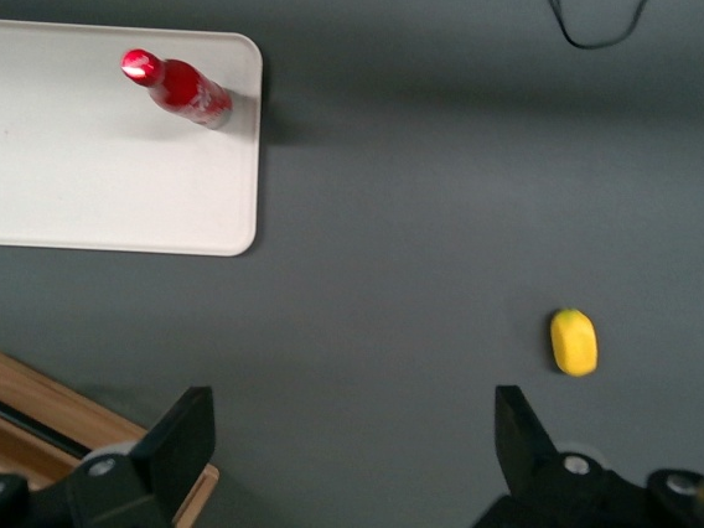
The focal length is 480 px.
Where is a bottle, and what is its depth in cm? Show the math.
Pixel: (179, 88)
Edges: (166, 110), (186, 63)
Size in pixels = √((186 − 166)² + (110 − 63)²) = 51 px
Actual size ≈ 4.8 cm
Depth = focal length × actual size / size in pixels = 480 × 4.8 / 51 = 45.2 cm
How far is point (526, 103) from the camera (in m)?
0.590
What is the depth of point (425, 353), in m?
0.603
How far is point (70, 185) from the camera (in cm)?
57.8
